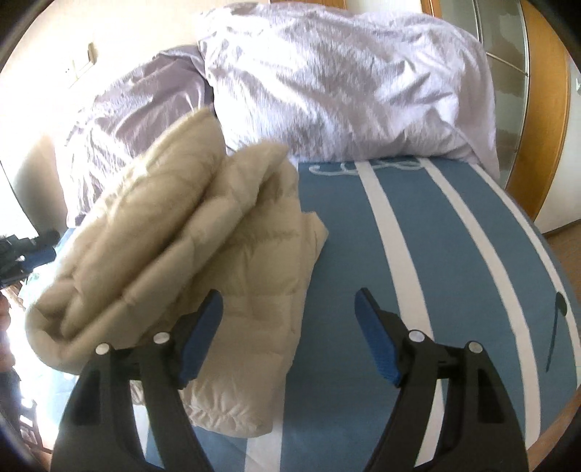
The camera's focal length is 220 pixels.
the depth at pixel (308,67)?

27.5 centimetres

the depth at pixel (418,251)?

22.4 centimetres

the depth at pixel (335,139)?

34.2 centimetres

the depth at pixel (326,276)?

22.6 centimetres

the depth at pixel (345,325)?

18.4 centimetres

